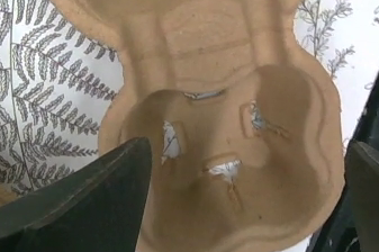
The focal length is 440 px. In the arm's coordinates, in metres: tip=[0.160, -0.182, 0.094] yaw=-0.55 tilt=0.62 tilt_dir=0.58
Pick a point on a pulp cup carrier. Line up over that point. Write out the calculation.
Pulp cup carrier: at (206, 38)
Spot straight below the gripper: (203, 84)
Gap right in the picture ≈ -0.007 m
Gap up in the picture ≈ 0.032 m
Picture right, in the arm's axes = (cos(yaw), sin(yaw)) = (cos(-0.55), sin(-0.55)) = (0.853, -0.523)
Picture up, in the arm's axes = (-sin(yaw), cos(yaw)) = (0.523, 0.853)
Move = gap right * picture right + gap up * picture up = -0.007 * (0.853, -0.523) + 0.032 * (0.523, 0.853) = (0.011, 0.031) m
Target = tip + move = (0.160, -0.182) + (0.011, 0.031) = (0.171, -0.151) m
Length of the move = sqrt(0.011^2 + 0.031^2) = 0.033 m
Lined up already (within 0.02 m)? 0.033 >= 0.02, so no
